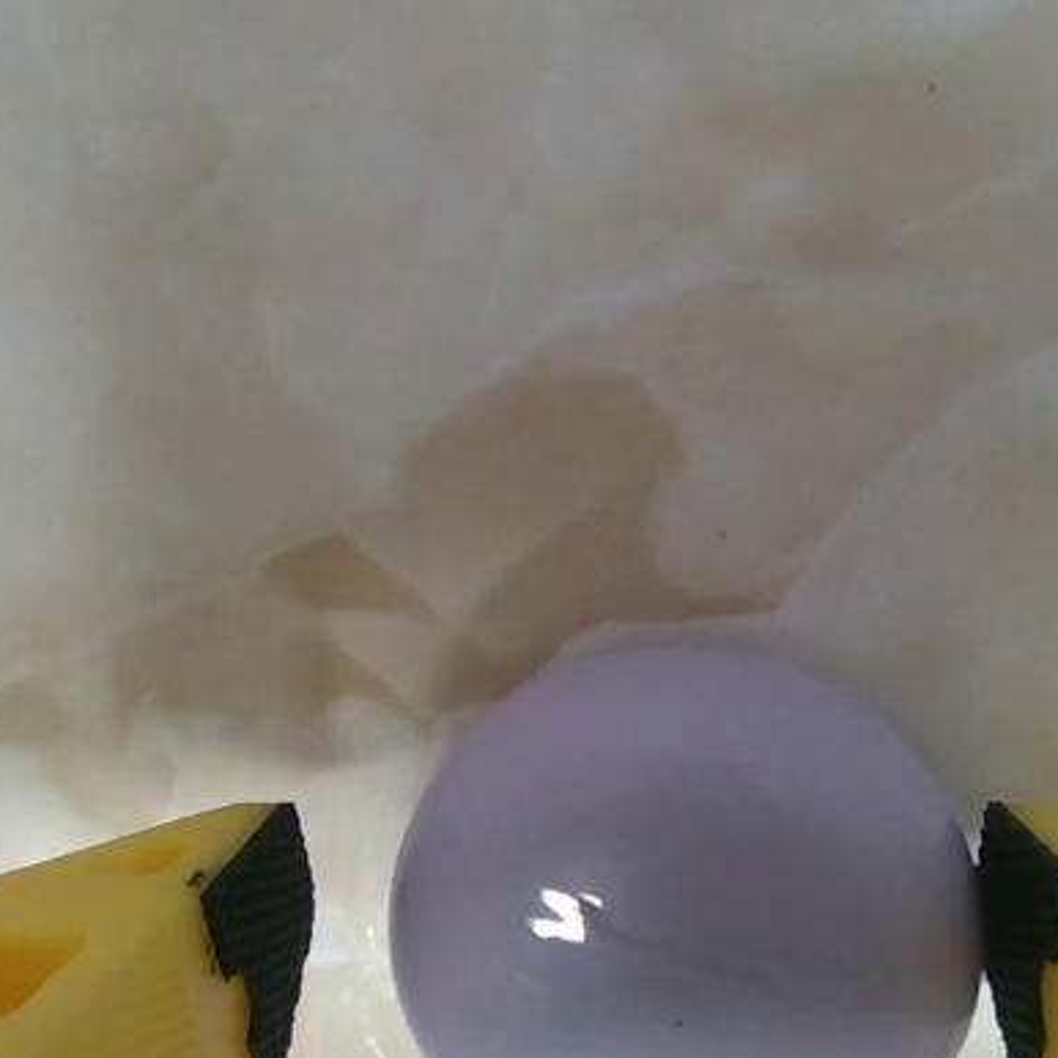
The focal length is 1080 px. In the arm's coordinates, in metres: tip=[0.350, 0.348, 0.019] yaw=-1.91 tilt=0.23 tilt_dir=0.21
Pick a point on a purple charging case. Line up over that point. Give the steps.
Purple charging case: at (686, 878)
Spot straight below the gripper: (646, 857)
Error right in the picture ~ 0.004 m
Error up in the picture ~ 0.010 m
Picture right, in the arm's axes = (cos(yaw), sin(yaw)) = (cos(-1.91), sin(-1.91)) = (-0.333, -0.943)
Picture up, in the arm's axes = (-sin(yaw), cos(yaw)) = (0.943, -0.333)
Move = error right * picture right + error up * picture up = 0.004 * (-0.333, -0.943) + 0.010 * (0.943, -0.333) = (0.008, -0.007) m
New position = tip + move = (0.350, 0.348) + (0.008, -0.007) = (0.358, 0.341) m
Distance to move = sqrt(0.008**2 + (-0.007)**2) = 0.011 m
Lined up before moving (within 0.02 m)? 0.011 < 0.02, so yes
